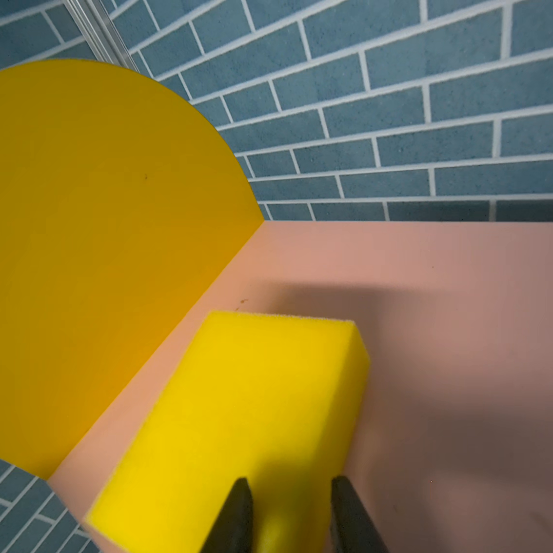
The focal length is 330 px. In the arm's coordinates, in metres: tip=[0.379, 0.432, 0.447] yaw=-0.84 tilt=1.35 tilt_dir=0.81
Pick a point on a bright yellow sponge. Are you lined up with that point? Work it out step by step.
Bright yellow sponge: pixel (255, 411)
Where the gripper would land, going straight down: (284, 495)
Error right in the image: about -0.003 m
Error up in the image: about 0.018 m
Image right, in the arm's axes = (cos(yaw), sin(yaw)) = (cos(-0.84), sin(-0.84)) = (0.667, -0.745)
Image up, in the arm's axes = (-sin(yaw), cos(yaw)) = (0.745, 0.667)
Move = error right * image right + error up * image up = -0.003 * (0.667, -0.745) + 0.018 * (0.745, 0.667) = (0.011, 0.014) m
New position = tip + move = (0.379, 0.432) + (0.011, 0.014) = (0.390, 0.446) m
Length of the move = sqrt(0.011^2 + 0.014^2) = 0.018 m
Lined up (within 0.02 m)? 0.018 < 0.02, so yes
